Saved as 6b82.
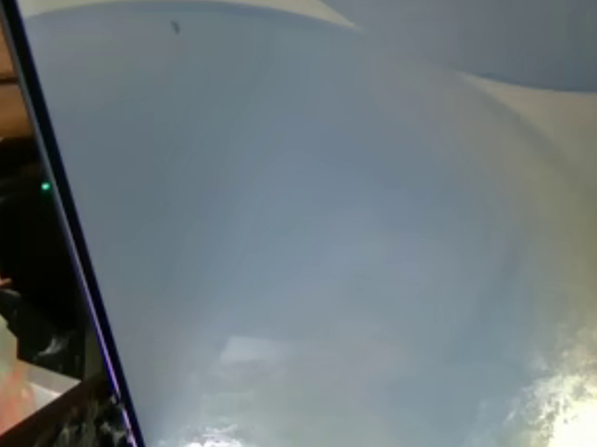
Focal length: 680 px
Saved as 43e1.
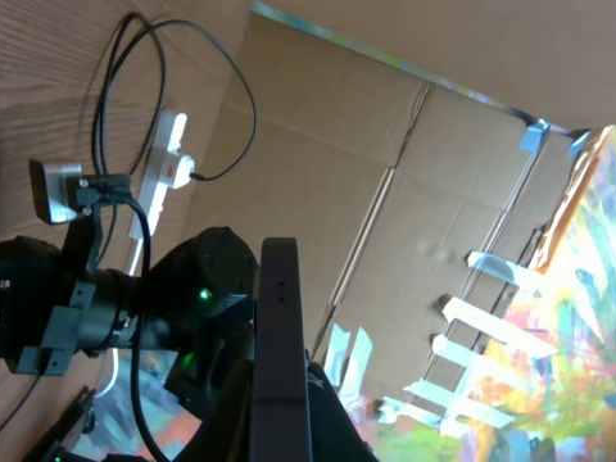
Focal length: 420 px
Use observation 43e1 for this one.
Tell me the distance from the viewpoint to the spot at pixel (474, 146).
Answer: About 103.3 centimetres
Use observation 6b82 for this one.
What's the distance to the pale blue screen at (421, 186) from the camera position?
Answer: About 6.9 centimetres
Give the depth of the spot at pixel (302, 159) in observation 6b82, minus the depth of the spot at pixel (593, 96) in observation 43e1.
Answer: -71.4 centimetres
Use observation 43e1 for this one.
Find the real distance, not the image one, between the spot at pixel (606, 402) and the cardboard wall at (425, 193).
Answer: About 81.2 centimetres
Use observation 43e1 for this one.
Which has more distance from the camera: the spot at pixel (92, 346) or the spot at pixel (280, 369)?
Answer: The spot at pixel (92, 346)
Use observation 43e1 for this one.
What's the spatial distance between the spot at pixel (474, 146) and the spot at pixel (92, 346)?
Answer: About 97.3 centimetres
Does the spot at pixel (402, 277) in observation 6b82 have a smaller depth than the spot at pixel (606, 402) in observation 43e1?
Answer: Yes
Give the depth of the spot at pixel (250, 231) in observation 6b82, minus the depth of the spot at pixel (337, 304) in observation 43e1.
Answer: -103.2 centimetres
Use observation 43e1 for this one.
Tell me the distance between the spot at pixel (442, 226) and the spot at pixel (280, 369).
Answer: About 105.6 centimetres
